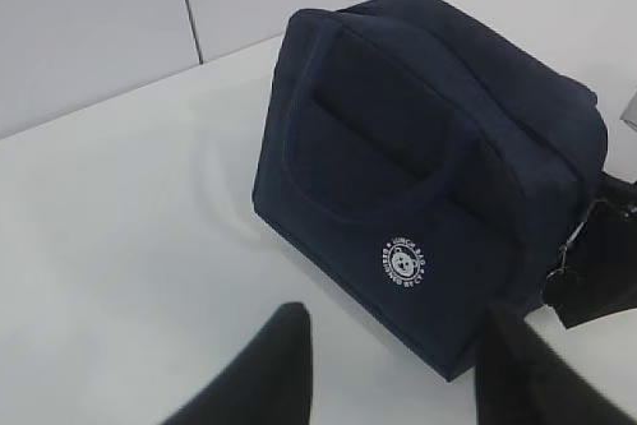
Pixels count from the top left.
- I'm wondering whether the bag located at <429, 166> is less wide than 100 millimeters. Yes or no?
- No
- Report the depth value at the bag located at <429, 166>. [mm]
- Maybe 375 millimeters.
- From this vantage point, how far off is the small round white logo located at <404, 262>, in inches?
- About 16.4 inches.
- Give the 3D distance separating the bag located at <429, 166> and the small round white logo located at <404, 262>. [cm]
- About 7.6 centimeters apart.
